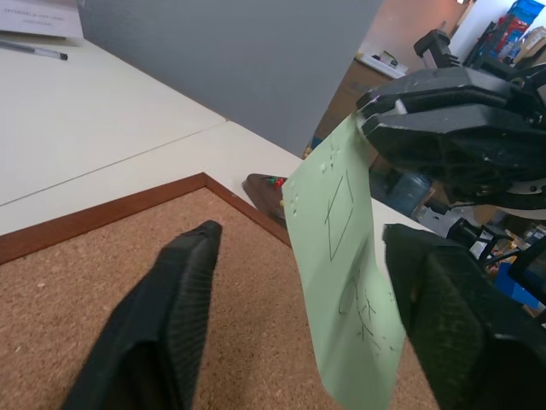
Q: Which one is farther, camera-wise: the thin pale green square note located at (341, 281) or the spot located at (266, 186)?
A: the spot located at (266, 186)
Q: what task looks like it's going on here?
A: it looks like robot arms are handling a green paper note over a cork board, maybe to put it up there.
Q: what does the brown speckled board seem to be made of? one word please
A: cork
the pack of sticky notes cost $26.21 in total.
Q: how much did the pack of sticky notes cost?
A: the pack of sticky notes cost $26.21.
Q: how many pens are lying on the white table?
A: there's one pen on the table.
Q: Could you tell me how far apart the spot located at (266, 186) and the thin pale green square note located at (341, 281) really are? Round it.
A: ~28 cm
